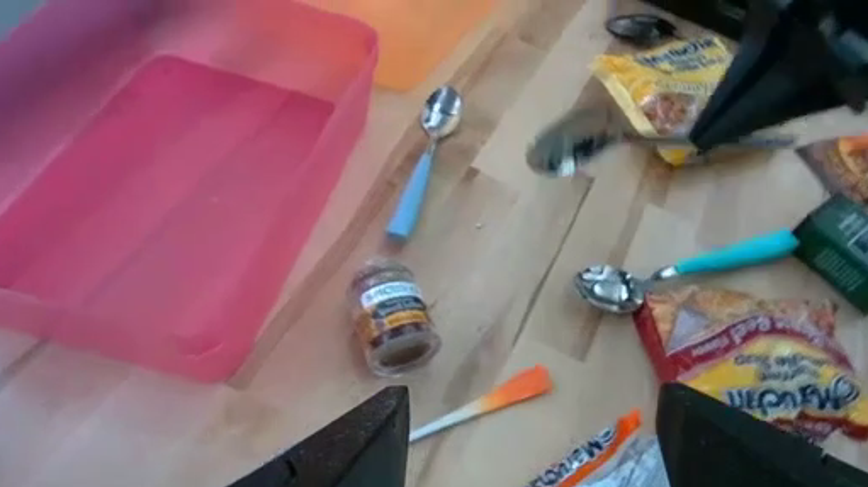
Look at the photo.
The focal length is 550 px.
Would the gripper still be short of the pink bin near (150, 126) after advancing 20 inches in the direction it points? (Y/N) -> N
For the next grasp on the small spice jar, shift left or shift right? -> left
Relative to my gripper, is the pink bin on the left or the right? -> left
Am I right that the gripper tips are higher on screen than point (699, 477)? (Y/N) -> Y
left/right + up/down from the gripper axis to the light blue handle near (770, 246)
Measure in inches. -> 7.8 right, 1.5 down
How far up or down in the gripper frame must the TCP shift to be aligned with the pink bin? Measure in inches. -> 1.8 up
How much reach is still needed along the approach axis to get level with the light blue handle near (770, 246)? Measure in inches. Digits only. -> 11.8
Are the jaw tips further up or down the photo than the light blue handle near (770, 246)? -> down
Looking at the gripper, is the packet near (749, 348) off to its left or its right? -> right
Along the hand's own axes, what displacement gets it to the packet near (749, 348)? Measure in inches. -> 5.6 right, 2.9 down, 7.6 forward
